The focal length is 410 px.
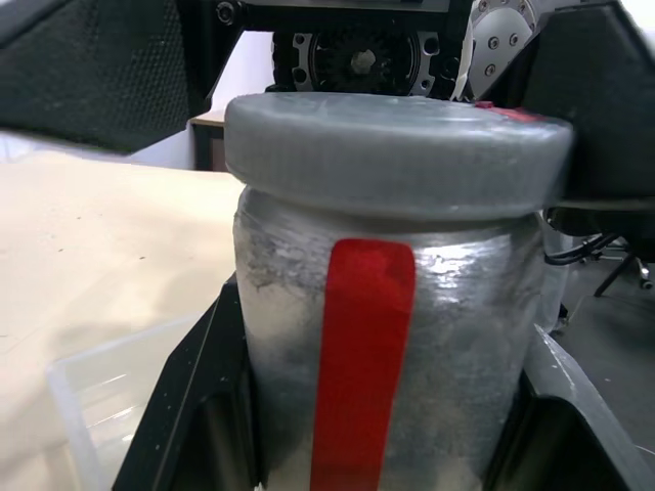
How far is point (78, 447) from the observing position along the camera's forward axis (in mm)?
214

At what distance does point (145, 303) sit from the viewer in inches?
13.83

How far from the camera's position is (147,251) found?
1.452 feet

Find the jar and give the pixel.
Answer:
(379, 339)

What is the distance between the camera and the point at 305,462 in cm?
6.2

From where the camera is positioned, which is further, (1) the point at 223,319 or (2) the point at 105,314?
(2) the point at 105,314

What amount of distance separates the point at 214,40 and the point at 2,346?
0.30 meters

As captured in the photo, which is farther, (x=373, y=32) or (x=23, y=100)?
(x=373, y=32)

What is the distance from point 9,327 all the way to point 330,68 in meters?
0.33

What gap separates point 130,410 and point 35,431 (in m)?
0.05

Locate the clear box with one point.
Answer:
(64, 377)

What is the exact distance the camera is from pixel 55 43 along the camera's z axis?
68mm

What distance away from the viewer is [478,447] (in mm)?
61

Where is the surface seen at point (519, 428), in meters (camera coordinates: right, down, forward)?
(0.029, 0.028, 0.061)

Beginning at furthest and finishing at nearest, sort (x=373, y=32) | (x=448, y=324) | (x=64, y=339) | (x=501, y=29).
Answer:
(x=64, y=339) > (x=501, y=29) > (x=373, y=32) > (x=448, y=324)

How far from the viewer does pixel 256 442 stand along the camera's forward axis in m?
0.07

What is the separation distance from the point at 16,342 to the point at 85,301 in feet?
0.21

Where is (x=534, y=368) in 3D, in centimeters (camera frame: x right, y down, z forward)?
(3.2, 1.9, 6.2)

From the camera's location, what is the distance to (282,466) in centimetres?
6.4
